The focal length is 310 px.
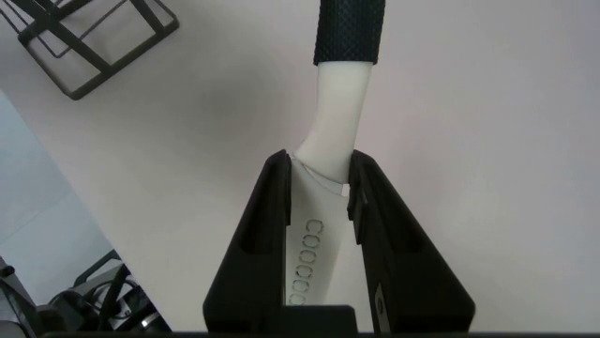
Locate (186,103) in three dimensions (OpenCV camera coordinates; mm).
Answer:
(-119, -68, 323)

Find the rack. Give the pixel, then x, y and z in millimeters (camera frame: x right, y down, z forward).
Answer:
[94,38], at (-237, -149, 352)

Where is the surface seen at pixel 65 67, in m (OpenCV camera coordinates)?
(-0.266, -0.115, 0.346)

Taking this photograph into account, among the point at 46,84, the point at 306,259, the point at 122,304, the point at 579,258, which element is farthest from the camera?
the point at 122,304

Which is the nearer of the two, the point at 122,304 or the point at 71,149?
the point at 71,149

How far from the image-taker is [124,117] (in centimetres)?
32.4

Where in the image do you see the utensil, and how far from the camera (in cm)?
[337,122], 11.1 cm

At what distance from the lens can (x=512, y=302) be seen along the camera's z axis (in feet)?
0.846

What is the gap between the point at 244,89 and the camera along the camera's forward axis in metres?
0.323

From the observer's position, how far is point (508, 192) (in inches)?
11.21

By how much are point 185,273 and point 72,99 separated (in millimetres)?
230

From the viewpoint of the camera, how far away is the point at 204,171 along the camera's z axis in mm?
300

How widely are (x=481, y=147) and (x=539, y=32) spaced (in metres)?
0.161

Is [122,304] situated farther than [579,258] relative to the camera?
Yes

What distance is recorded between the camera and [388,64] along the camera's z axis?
326mm

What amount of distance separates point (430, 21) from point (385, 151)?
168 mm

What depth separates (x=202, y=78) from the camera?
0.330 m

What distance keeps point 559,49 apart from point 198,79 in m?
0.391

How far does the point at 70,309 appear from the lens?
2.472 feet
